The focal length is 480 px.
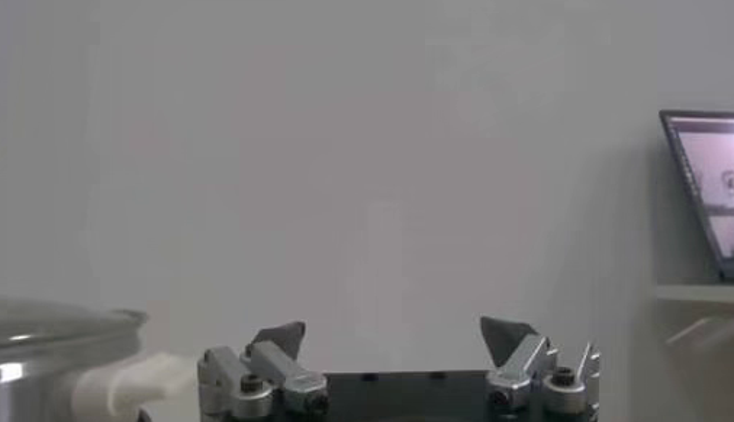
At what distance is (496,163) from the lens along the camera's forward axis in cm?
69.3

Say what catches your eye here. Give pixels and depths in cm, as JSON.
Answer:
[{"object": "steamer wall", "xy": [2, 408], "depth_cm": 21.0}]

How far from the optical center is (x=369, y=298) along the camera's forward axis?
651 mm

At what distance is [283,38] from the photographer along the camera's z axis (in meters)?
0.681

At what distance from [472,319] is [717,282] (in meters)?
0.314

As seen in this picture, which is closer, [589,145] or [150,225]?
[150,225]

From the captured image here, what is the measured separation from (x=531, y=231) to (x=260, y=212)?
1.263ft

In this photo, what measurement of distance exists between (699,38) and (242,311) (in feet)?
2.674

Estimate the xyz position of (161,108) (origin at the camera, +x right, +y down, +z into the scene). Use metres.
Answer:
(-0.276, -0.138, 0.655)

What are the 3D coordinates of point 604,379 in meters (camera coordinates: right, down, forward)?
(0.341, 0.241, 0.664)

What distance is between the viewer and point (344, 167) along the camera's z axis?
0.671m

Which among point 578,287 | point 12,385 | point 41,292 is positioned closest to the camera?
point 12,385

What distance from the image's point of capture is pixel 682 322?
63.0cm

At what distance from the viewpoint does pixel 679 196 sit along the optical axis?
714 mm

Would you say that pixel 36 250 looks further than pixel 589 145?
No

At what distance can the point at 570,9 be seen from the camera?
2.404 feet

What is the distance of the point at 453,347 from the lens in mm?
651

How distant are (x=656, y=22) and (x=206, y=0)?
683 millimetres
